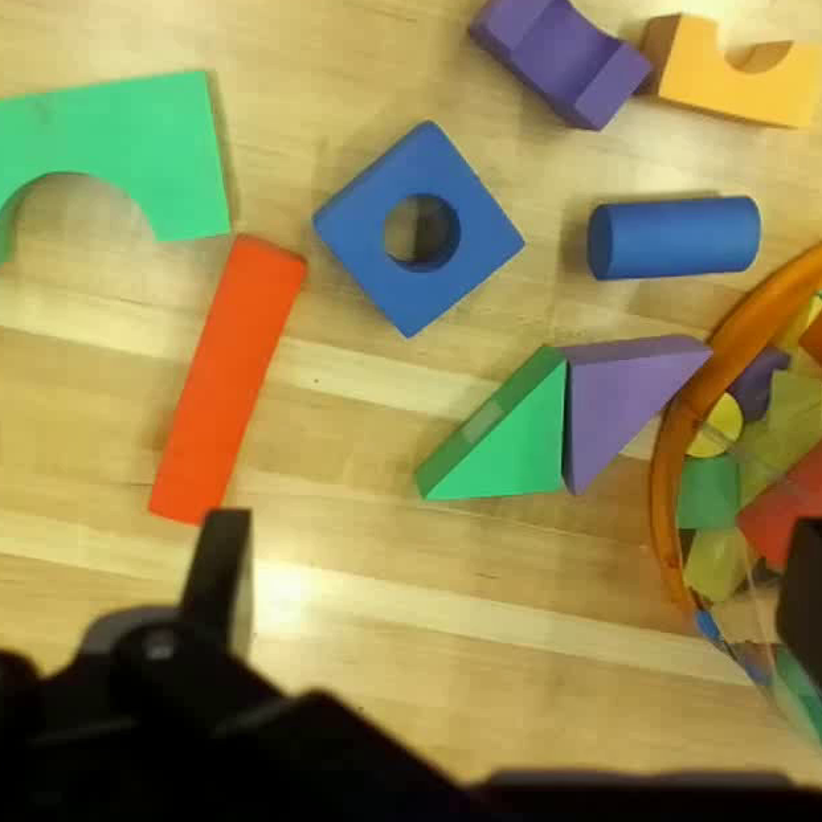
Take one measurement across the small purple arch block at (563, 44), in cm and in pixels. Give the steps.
True size ≈ 4.1 cm
Opposite edges: (524, 87), (587, 19)
Size in pixels = √((587 − 524)² + (87 − 19)²) = 93 px
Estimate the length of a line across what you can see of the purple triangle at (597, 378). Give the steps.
True size ≈ 5.7 cm
Opposite edges: (565, 348), (645, 424)
Size in pixels = √((645 − 565)² + (424 − 348)²) = 110 px
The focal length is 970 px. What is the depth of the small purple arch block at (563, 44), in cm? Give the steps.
Distance = focal length × true size ÷ size in pixels = 970 × 4.1 ÷ 93 = 42.8 cm
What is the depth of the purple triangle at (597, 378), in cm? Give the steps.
Distance = focal length × true size ÷ size in pixels = 970 × 5.7 ÷ 110 = 50.3 cm
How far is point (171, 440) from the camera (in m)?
0.50
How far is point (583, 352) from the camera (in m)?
0.51
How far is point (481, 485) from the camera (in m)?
0.51
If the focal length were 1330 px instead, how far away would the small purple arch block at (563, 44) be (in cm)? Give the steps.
Distance = focal length × true size ÷ size in pixels = 1330 × 4.1 ÷ 93 = 58.6 cm
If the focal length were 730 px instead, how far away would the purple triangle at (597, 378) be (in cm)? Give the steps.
Distance = focal length × true size ÷ size in pixels = 730 × 5.7 ÷ 110 = 37.8 cm
